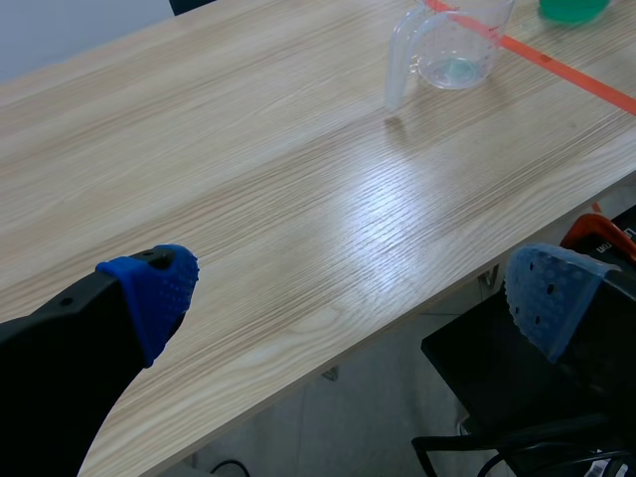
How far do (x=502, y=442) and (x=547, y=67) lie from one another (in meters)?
0.409

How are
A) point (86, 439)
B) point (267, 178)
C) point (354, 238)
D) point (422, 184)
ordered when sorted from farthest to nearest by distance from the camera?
point (267, 178)
point (422, 184)
point (354, 238)
point (86, 439)

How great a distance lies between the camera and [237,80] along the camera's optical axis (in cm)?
47.2

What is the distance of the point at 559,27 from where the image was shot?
449 mm

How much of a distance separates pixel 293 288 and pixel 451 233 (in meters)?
0.132

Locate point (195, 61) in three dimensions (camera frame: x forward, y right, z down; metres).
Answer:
(0.512, -0.166, -0.245)

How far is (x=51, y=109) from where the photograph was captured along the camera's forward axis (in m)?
0.488

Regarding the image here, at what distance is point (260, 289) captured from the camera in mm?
302

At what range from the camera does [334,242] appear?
31.8cm

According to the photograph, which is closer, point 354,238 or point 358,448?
point 354,238

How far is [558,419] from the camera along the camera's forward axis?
43.3cm

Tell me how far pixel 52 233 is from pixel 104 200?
0.055 m

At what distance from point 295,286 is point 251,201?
0.101m

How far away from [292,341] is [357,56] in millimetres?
361

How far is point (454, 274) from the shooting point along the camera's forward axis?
28.9cm

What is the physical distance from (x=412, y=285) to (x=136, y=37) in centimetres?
56.1

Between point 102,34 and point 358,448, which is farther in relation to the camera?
point 358,448

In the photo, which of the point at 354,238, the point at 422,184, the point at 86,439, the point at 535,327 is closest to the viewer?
the point at 86,439

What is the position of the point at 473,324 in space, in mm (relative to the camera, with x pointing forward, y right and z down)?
(511, 200, 103)

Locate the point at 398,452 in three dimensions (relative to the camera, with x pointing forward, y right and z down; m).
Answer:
(0.893, 0.179, 0.475)

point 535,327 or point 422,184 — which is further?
point 422,184

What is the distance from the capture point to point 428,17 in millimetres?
350

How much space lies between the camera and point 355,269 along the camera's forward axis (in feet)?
0.990
